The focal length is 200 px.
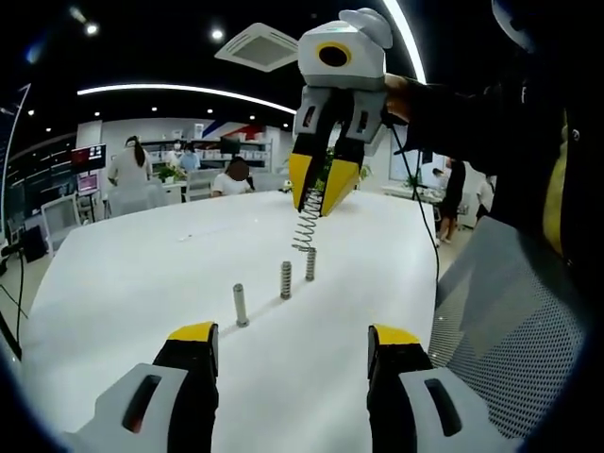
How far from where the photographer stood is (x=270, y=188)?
1.605 metres

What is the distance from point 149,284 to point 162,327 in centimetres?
12.1

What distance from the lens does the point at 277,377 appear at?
0.518ft

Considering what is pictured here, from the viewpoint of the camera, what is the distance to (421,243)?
0.547m

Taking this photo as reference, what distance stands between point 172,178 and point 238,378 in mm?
3644

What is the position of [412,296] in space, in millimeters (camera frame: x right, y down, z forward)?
(196, 107, 288)

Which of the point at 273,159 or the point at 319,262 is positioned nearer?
the point at 319,262

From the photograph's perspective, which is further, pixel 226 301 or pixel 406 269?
pixel 406 269

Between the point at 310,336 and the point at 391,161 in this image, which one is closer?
the point at 310,336

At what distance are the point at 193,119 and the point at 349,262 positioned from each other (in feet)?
19.559

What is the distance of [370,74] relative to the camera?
0.119 meters

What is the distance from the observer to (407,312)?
0.250 metres

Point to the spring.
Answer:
(308, 227)

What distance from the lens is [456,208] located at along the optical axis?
262.9 cm

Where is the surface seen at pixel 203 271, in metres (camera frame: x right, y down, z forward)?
(-0.178, 0.070, 0.344)

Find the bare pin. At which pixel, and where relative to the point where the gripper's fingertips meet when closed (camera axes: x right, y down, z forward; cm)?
(241, 304), offset (-6.8, 2.1, 9.6)

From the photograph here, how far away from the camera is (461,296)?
230 mm

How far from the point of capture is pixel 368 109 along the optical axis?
143 millimetres

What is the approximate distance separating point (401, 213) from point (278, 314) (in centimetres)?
95.5
